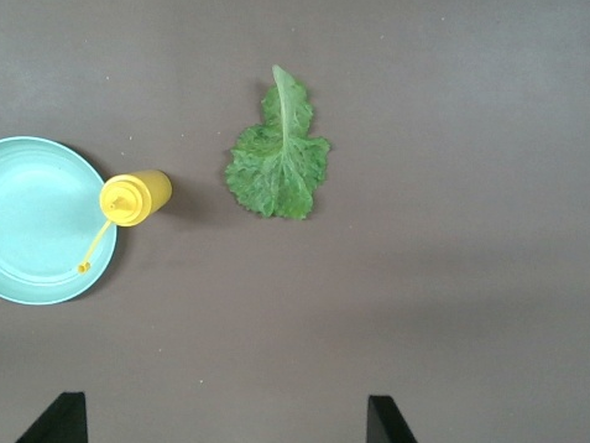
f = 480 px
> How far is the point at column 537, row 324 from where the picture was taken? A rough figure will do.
approx. 0.64 m
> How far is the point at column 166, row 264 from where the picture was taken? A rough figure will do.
approx. 0.58 m
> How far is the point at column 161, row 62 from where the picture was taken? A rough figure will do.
approx. 0.54 m
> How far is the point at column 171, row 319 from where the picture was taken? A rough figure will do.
approx. 0.59 m
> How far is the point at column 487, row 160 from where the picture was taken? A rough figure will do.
approx. 0.60 m
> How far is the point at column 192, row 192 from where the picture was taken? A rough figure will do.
approx. 0.57 m
